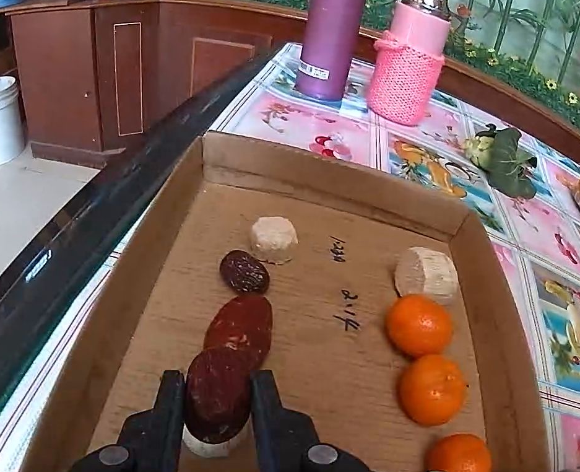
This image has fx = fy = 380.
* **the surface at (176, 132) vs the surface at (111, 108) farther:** The surface at (111, 108)
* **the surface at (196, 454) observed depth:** 0.13 meters
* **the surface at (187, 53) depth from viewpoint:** 1.26 meters
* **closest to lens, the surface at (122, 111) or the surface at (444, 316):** The surface at (444, 316)
